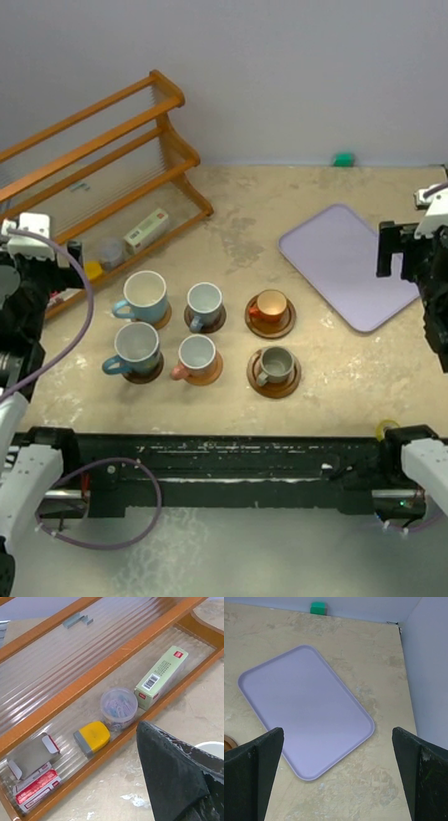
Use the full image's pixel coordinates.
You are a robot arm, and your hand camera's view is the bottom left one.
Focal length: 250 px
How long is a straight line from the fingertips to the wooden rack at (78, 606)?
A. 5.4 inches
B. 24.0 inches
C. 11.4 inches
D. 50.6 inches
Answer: C
